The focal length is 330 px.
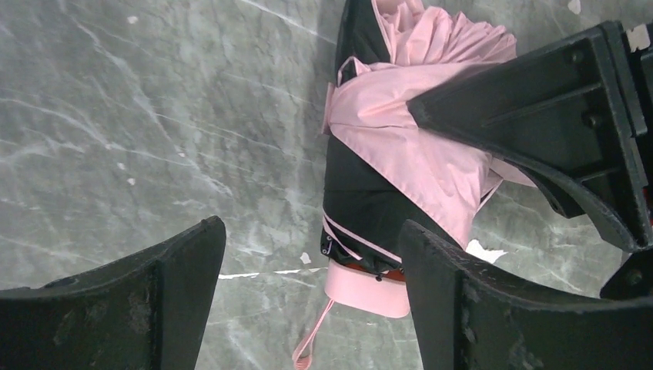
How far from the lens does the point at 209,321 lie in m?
0.23

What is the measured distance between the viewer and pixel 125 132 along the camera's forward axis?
19.9cm

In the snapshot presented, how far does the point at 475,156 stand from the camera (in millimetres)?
176

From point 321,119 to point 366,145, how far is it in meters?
0.05

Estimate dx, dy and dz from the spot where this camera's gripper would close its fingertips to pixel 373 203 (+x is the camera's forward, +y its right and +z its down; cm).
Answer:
(2.7, 3.2, -0.9)

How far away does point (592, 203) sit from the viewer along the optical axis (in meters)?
0.15

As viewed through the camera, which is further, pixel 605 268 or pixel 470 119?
pixel 605 268

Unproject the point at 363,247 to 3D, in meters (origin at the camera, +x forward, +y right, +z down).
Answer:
(0.182, 0.021, 0.033)

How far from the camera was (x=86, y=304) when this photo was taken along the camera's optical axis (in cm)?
6.4

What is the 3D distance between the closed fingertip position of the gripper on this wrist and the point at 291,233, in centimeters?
8.0

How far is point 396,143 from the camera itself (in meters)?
0.17

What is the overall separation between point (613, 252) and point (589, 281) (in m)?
0.03

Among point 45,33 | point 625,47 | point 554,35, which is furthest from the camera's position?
point 554,35

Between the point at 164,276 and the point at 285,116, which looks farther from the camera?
the point at 285,116

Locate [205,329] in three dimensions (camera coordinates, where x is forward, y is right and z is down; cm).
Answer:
(23.4, -8.5, 10.1)

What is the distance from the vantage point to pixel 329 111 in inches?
7.59

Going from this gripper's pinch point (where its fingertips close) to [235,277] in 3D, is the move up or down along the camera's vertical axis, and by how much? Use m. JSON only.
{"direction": "down", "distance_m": 0.045}

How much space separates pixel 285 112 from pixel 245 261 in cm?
10.3

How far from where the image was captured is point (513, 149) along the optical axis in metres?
0.16

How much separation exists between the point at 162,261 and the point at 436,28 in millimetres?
172

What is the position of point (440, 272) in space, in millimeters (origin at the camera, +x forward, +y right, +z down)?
(98, 34, 25)

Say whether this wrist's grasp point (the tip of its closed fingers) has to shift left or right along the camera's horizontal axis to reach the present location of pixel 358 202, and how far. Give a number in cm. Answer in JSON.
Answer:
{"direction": "right", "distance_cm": 2.4}

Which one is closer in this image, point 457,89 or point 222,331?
point 457,89

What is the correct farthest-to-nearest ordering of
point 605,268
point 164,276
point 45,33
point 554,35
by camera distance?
point 605,268
point 554,35
point 45,33
point 164,276

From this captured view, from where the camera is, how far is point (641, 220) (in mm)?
142

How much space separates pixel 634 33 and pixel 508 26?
0.298 ft

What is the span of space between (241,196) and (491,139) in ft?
0.49
